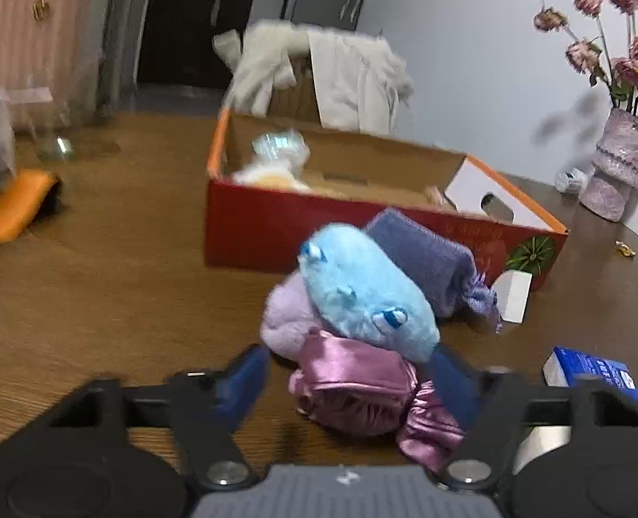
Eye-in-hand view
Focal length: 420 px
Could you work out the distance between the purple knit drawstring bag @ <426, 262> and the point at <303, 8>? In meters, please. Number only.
3.071
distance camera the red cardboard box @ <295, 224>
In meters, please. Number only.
0.300
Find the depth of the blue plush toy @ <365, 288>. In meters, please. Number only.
0.186
